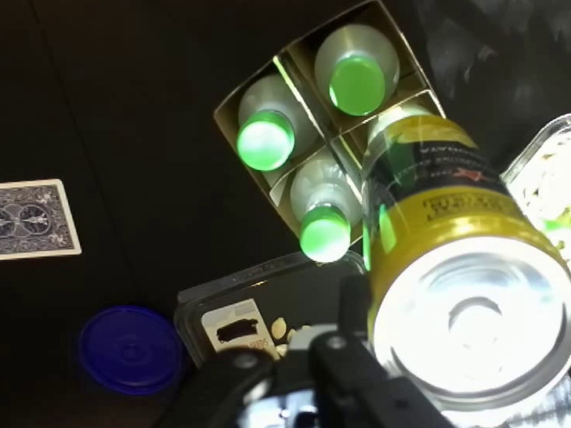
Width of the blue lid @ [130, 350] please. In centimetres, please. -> about 9.3 centimetres
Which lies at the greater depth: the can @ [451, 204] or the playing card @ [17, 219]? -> the playing card
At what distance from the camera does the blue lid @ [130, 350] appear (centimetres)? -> about 50.9 centimetres
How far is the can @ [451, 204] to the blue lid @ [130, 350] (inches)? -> about 17.0 inches
